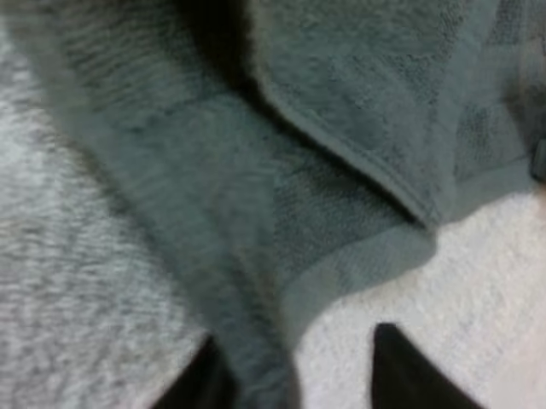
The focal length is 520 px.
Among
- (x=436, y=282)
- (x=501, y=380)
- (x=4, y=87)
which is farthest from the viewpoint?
(x=501, y=380)

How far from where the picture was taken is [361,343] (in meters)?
0.158

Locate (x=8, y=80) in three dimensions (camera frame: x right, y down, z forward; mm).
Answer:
(-41, -20, 78)

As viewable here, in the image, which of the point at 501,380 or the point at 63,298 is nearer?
the point at 63,298

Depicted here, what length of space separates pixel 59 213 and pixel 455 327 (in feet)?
0.545

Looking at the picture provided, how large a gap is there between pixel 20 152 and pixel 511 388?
26.5 centimetres

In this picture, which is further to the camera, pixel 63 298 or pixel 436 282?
pixel 436 282

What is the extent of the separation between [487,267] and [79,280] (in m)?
0.183

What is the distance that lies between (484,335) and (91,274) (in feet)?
0.621

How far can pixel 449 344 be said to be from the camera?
0.205 metres

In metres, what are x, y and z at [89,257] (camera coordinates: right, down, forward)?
(-0.034, 0.008, 0.091)

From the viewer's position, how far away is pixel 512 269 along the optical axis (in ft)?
0.817

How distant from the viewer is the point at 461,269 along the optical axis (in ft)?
0.675

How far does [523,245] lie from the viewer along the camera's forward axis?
0.843 ft

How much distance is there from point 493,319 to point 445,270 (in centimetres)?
5.9

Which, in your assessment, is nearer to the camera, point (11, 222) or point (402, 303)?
point (11, 222)

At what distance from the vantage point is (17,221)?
8.2cm

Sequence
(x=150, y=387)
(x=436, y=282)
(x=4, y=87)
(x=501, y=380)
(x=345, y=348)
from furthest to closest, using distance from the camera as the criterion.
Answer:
(x=501, y=380) → (x=436, y=282) → (x=345, y=348) → (x=150, y=387) → (x=4, y=87)

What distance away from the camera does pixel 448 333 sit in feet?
0.666

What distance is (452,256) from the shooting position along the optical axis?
0.198 metres

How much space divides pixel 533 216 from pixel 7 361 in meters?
0.246

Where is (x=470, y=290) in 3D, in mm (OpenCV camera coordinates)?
(76, 31, 215)

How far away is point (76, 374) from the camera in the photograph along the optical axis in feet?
0.304
